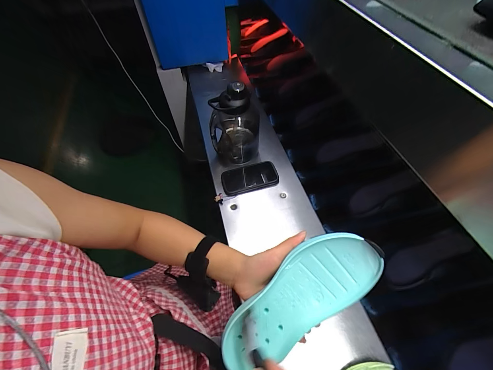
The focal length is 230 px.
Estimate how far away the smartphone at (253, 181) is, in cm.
65.6
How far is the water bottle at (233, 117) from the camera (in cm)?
64.3
